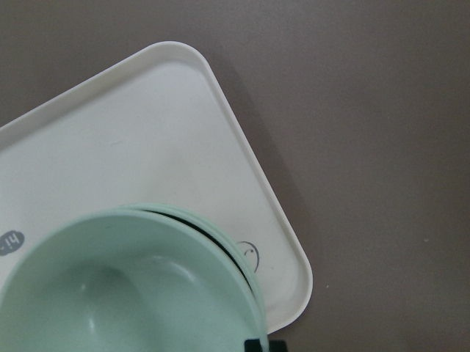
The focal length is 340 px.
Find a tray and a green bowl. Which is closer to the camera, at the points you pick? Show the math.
Tray: at (147, 132), depth ≈ 25.8 cm
Green bowl: at (128, 280), depth ≈ 21.7 cm
Depths: 21.7 < 25.8
Closer: green bowl
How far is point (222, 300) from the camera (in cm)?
20.5
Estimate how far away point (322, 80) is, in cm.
24.7
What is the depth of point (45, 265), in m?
0.198
